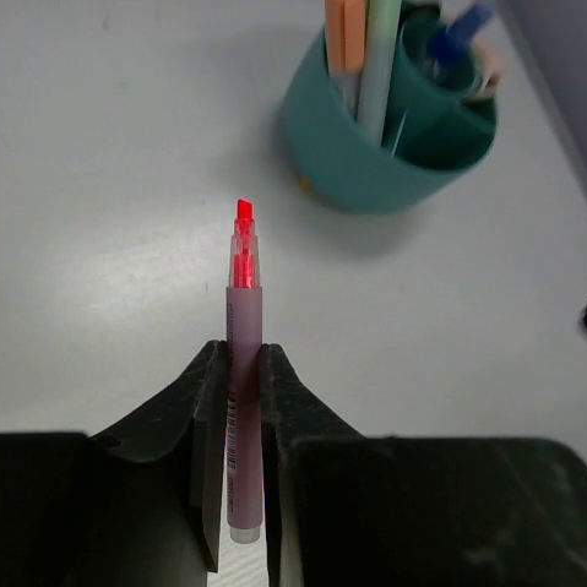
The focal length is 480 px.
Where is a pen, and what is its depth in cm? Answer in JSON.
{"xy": [244, 292], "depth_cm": 14.9}
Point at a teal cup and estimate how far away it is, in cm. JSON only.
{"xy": [438, 136], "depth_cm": 36.0}
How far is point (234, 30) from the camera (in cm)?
40.0
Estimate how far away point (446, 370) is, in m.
0.390
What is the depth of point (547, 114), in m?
0.529
